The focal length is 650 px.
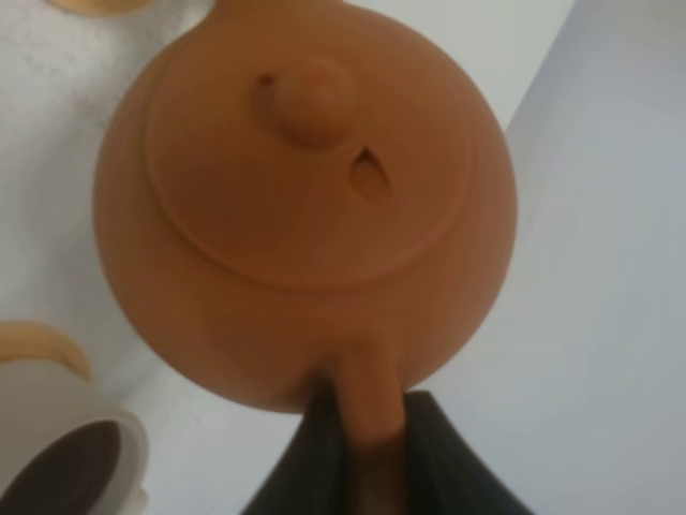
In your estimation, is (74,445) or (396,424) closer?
(396,424)

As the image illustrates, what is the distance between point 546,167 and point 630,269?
95mm

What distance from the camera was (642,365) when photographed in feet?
1.48

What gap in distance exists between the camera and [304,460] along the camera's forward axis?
8.5cm

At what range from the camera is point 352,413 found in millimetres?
97

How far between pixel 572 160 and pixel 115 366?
1.228 ft

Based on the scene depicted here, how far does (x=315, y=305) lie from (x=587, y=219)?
0.40m

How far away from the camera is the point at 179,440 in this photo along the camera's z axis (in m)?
0.28

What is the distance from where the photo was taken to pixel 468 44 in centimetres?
37.7

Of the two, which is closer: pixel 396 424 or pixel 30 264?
pixel 396 424

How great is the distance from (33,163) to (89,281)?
4.5 centimetres

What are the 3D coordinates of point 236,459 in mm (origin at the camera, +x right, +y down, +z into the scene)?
(-56, 102, 335)

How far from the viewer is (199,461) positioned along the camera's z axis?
30.5 centimetres

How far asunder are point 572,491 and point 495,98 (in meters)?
0.27

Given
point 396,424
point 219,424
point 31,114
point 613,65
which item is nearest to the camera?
point 396,424

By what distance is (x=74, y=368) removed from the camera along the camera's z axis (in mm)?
207

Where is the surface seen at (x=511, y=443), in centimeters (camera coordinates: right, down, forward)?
(11.5, 12.8, 45.4)

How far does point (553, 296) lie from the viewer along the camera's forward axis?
1.538 feet

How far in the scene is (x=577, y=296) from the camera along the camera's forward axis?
46.6cm

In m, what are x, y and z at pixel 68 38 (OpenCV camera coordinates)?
(-0.072, -0.057, 0.170)

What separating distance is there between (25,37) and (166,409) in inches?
6.19

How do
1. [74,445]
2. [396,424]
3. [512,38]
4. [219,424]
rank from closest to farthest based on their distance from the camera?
1. [396,424]
2. [74,445]
3. [219,424]
4. [512,38]

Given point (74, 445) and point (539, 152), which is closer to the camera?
point (74, 445)
